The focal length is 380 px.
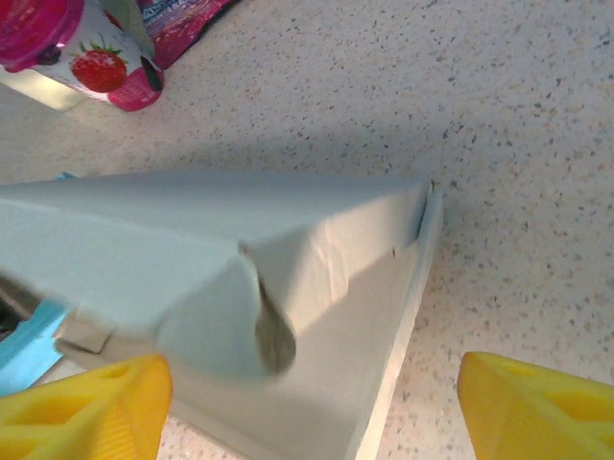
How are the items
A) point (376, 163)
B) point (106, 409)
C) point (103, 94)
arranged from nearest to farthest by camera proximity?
point (106, 409) → point (376, 163) → point (103, 94)

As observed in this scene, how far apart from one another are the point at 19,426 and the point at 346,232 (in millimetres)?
84

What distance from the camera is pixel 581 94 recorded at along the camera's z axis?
0.189 meters

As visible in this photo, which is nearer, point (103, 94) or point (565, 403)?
point (565, 403)

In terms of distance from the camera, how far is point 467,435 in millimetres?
174

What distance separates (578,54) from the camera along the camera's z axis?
195mm

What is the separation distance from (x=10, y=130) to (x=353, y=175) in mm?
486

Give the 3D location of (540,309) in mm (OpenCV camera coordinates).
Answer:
(108, 35, 174)

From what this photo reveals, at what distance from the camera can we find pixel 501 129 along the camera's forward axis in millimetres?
203

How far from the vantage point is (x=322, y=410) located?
193 mm

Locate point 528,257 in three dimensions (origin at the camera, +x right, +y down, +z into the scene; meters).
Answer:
(0.107, 0.011, 0.181)

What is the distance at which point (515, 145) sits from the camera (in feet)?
0.648

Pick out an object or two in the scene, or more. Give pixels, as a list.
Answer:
- paper box [192,230]

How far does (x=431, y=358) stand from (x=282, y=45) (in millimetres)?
251

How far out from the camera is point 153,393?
86 millimetres

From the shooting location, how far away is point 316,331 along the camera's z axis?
0.672 ft

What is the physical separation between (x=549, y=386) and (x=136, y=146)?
0.361 m

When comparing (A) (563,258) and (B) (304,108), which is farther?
(B) (304,108)
